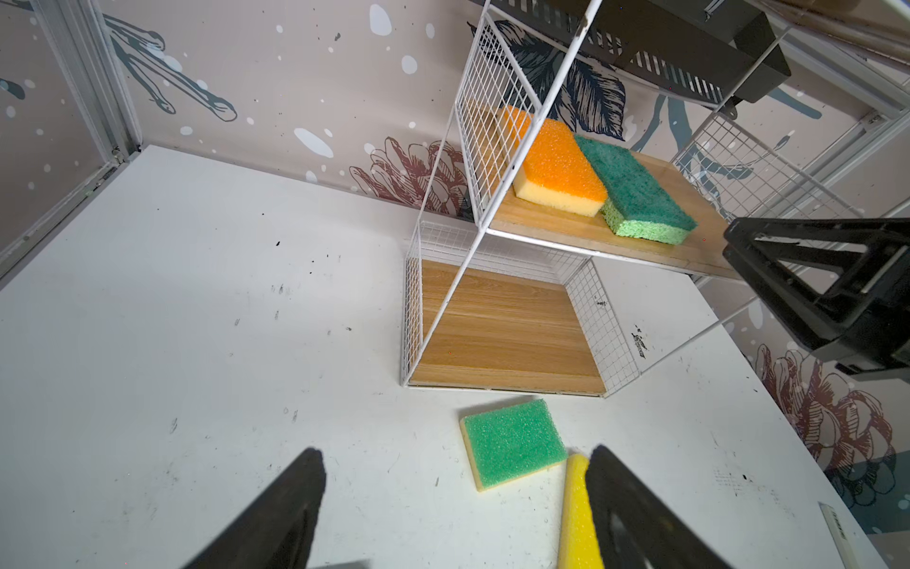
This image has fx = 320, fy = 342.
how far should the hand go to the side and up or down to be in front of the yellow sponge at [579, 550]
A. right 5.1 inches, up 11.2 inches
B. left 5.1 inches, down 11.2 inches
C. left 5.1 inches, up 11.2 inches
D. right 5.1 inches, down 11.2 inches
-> D
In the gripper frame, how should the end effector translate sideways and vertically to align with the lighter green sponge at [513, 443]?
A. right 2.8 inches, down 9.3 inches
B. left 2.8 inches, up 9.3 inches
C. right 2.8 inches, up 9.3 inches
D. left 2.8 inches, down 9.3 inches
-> A
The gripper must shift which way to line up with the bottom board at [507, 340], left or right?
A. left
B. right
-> B
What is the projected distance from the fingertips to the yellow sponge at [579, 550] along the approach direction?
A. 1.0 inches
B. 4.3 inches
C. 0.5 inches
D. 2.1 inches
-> B
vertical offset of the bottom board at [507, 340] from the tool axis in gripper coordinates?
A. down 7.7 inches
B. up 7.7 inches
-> A
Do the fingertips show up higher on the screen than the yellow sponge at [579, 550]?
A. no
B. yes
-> B
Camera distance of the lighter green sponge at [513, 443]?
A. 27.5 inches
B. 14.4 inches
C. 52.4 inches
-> B
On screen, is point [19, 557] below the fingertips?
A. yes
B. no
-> A
